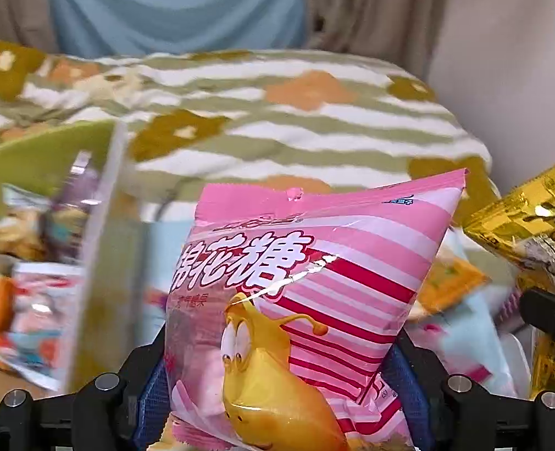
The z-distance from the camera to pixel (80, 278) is 230 millimeters.
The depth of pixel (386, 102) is 1017 millimeters.
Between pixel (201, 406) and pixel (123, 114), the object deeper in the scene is pixel (123, 114).
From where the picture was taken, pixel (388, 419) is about 81 millimeters away.
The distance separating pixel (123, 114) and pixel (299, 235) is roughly 1059 millimeters.
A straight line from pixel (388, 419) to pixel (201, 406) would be 53 millimeters long.
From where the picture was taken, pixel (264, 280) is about 88 millimeters away.
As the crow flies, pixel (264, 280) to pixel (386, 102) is 1080 millimeters.
